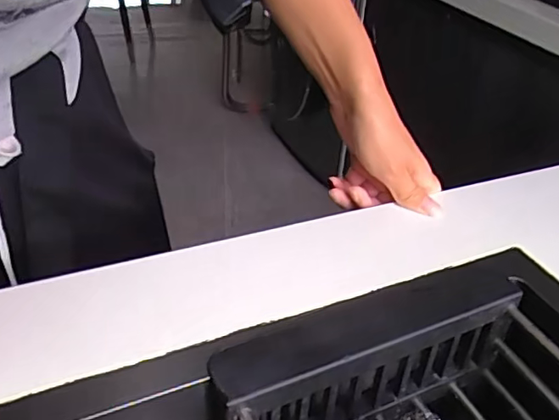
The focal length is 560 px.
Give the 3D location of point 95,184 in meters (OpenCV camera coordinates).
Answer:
(-0.139, -0.020, 0.446)

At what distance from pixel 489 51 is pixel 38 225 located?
115.0 centimetres

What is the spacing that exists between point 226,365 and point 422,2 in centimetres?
125.1

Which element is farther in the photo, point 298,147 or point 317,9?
point 298,147

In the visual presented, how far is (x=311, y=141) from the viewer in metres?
2.038

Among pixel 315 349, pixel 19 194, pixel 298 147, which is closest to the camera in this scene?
pixel 315 349

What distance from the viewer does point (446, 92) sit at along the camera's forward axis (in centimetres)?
135.1

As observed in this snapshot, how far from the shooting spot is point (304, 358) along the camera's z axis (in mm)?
313

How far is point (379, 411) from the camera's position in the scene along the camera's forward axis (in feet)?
1.230

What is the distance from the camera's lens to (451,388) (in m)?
0.397

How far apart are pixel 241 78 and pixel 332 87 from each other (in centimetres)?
205.0

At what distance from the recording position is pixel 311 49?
0.431 metres

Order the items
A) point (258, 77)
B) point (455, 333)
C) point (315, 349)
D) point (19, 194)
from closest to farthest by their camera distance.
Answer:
point (315, 349)
point (455, 333)
point (19, 194)
point (258, 77)

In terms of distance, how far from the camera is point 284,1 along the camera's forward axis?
1.407 ft

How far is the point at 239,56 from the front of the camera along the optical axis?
7.837ft

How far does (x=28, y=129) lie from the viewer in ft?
1.224

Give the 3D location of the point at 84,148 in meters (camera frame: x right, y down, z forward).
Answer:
(-0.136, -0.044, 0.414)

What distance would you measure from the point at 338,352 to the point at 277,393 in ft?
0.130

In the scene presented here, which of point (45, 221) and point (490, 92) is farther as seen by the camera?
point (490, 92)

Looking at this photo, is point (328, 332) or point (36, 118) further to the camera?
point (36, 118)

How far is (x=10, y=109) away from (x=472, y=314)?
318mm

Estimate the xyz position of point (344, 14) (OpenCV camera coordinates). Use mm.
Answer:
(50, -148, 421)

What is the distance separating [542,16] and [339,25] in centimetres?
107.4
